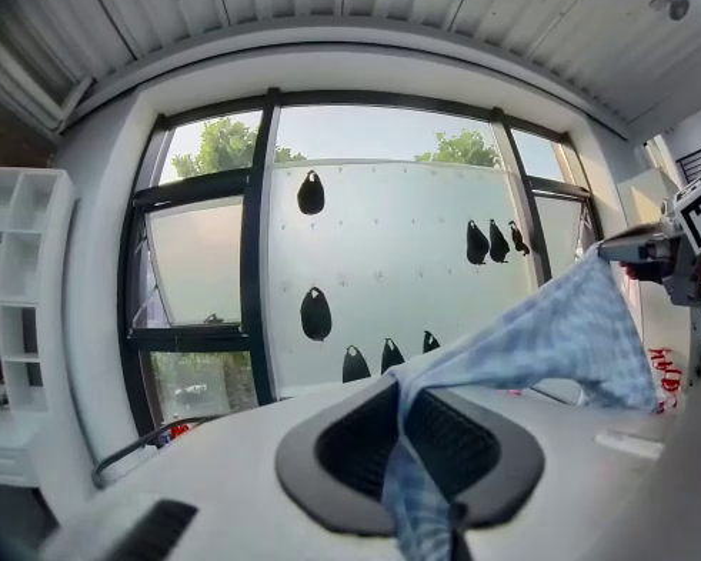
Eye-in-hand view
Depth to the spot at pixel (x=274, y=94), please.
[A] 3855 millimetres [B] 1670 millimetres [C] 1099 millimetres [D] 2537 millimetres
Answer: C
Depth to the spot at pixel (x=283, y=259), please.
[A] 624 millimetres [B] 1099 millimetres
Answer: B
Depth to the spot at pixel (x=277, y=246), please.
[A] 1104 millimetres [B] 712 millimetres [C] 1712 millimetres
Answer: A
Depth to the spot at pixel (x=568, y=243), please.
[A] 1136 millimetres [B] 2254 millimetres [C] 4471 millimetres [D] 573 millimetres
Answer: A
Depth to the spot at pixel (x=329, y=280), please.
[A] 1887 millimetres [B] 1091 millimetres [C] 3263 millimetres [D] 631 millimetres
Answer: B
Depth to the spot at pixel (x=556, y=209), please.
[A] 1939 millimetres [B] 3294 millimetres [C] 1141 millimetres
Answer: C
